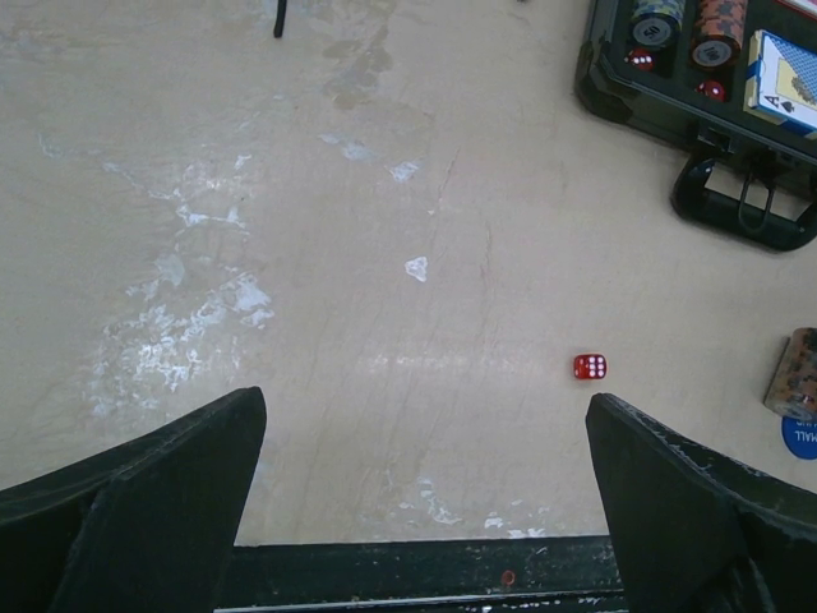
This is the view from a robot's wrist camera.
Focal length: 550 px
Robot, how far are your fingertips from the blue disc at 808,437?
It's 434 mm.
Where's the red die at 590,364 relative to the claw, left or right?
The answer is right.
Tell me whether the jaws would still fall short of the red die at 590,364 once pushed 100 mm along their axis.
Yes
